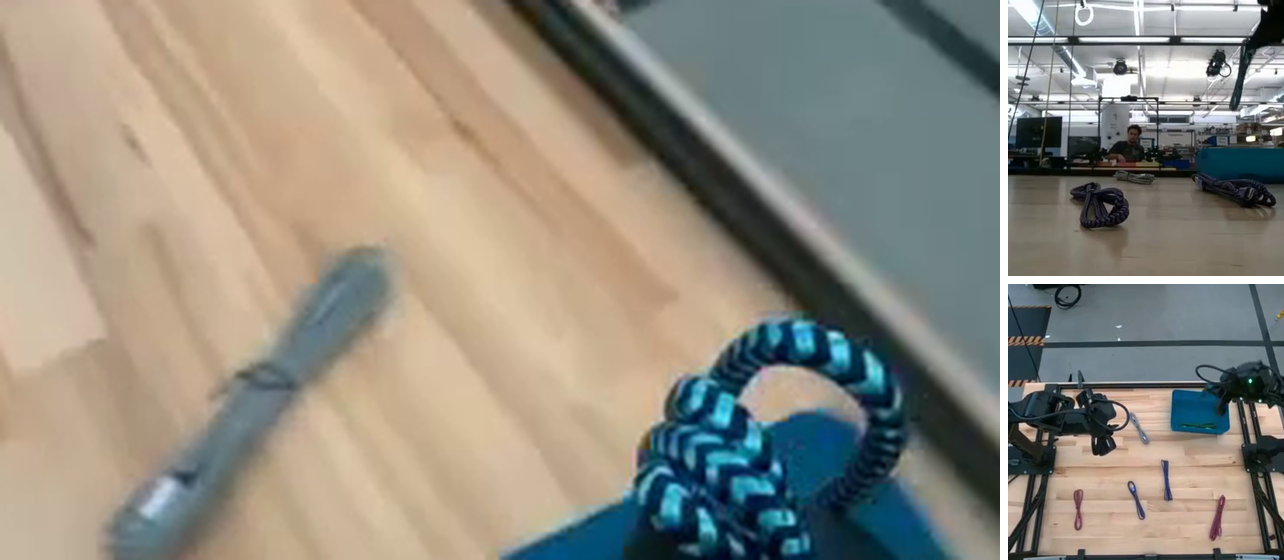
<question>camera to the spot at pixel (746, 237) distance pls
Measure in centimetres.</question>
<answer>51.3 centimeters</answer>
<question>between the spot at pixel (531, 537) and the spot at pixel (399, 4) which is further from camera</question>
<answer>the spot at pixel (399, 4)</answer>
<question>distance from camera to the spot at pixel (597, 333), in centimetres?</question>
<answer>48.9 centimeters</answer>
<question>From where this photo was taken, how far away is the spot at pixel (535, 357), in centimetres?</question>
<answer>48.3 centimeters</answer>
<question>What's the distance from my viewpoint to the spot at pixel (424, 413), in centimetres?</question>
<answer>47.2 centimeters</answer>
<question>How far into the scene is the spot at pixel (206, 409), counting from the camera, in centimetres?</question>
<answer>48.2 centimeters</answer>
